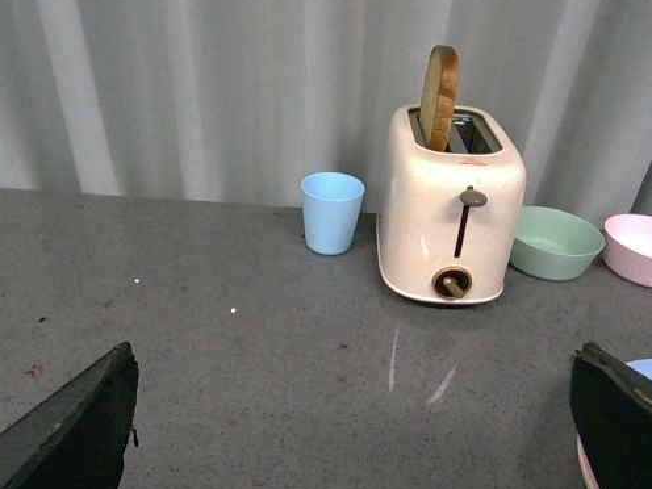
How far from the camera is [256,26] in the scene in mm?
652

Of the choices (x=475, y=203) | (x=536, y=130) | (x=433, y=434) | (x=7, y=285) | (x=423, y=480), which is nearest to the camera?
(x=423, y=480)

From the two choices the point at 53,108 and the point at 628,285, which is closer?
the point at 628,285

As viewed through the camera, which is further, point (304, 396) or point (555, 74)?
point (555, 74)

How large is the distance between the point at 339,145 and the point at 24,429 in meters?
0.68

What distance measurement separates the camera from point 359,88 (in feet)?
2.27

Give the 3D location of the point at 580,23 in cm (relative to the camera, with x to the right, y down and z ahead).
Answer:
(29.5, -25.7, 62.0)

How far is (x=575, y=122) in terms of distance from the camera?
0.71m

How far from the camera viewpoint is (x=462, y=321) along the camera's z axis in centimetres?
55.6

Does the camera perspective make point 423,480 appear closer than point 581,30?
Yes

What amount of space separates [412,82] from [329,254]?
241 millimetres

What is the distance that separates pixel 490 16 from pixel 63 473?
2.267 ft

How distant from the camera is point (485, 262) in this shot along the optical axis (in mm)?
538

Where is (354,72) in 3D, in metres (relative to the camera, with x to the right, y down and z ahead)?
(0.036, -0.221, 0.681)

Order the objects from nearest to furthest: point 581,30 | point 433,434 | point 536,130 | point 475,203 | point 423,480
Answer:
point 423,480, point 433,434, point 475,203, point 581,30, point 536,130

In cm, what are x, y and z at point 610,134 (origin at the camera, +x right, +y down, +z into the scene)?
(36.4, -14.0, 68.5)

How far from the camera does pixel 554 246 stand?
70.1cm

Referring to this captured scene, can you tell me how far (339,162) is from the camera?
29.01 inches

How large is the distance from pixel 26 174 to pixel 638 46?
2.730 feet

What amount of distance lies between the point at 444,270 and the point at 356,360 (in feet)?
0.43

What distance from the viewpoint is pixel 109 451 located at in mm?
85

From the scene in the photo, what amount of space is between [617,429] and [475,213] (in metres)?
0.43

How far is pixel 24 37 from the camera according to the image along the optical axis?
2.209 ft
